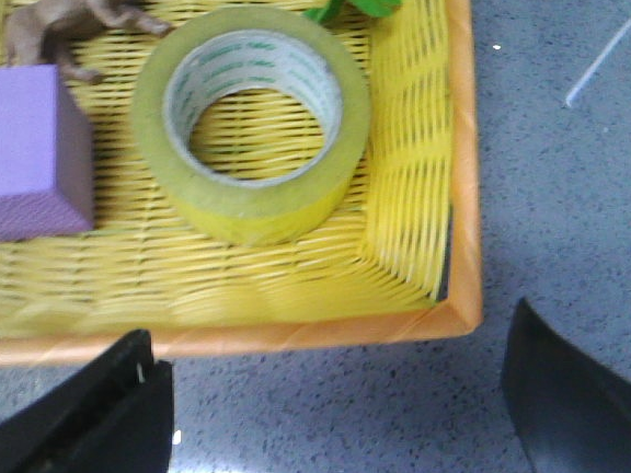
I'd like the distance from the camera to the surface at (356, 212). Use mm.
Approx. 293 millimeters
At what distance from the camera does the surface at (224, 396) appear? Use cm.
Approx. 27.3 centimeters
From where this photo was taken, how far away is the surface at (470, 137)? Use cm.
Approx. 24.7 centimeters
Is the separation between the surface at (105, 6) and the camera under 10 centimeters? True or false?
False
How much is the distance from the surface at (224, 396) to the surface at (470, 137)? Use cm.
Approx. 17.4 centimeters
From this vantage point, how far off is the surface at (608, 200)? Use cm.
Approx. 31.4 centimeters
